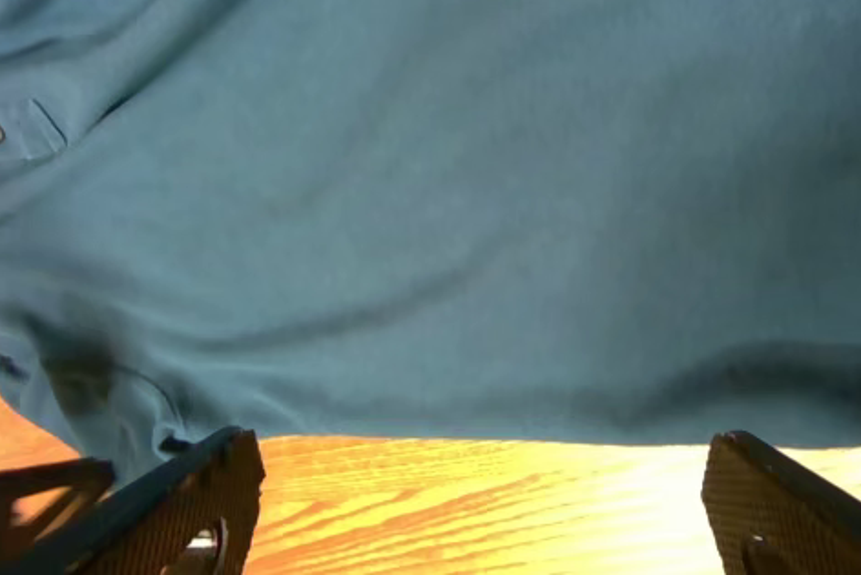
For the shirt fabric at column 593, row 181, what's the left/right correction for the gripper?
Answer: Right 4.3 cm
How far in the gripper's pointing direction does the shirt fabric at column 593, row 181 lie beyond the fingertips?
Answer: 15.2 cm
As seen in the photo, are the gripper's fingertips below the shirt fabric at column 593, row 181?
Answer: Yes
